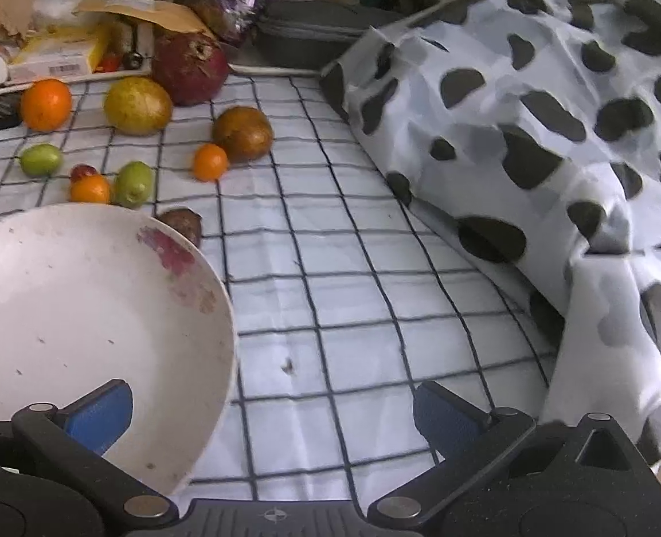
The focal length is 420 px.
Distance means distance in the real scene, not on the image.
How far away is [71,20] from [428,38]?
0.441 m

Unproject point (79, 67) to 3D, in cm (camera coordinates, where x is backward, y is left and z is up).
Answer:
(-38.9, 27.7, 23.4)

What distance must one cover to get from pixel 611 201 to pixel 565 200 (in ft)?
0.112

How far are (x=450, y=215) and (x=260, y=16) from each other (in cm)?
34.1

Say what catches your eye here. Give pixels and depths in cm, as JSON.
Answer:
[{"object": "bed", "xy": [337, 282], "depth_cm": 26.3}]

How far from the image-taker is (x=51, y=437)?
0.214 ft

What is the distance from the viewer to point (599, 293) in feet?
0.698

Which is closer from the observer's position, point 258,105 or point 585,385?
point 585,385

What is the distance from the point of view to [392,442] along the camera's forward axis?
20.2cm

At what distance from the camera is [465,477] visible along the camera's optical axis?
65 millimetres

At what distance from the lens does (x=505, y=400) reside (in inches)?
9.05

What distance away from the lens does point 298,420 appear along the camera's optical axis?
0.200m

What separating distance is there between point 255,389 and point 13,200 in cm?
24.1

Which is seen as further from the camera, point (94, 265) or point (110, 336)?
point (94, 265)

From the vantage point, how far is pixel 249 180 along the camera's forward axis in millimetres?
319

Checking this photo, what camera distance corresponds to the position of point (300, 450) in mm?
190

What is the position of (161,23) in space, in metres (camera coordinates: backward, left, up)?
(-0.387, 0.174, 0.271)

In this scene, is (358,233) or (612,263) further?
(358,233)
